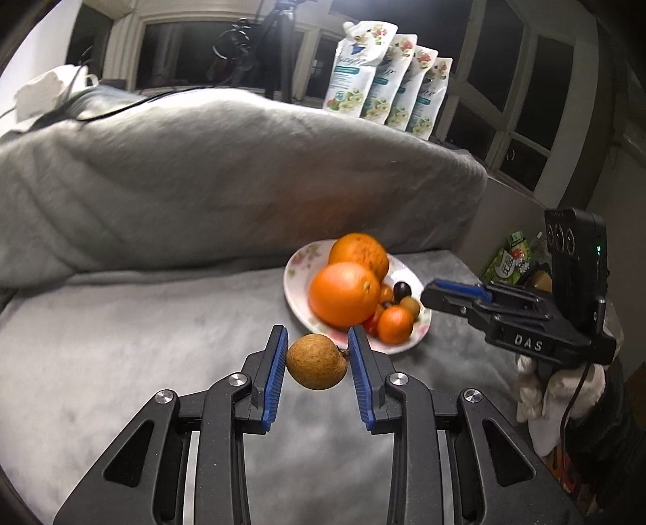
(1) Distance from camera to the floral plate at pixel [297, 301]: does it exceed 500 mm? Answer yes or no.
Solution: No.
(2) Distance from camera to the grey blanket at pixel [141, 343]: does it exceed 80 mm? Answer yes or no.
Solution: Yes.
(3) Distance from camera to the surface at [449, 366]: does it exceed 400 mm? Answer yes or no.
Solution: No.
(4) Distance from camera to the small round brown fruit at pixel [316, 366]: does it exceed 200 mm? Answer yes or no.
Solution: No.
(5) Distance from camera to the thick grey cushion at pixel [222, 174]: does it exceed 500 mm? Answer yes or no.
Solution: No.
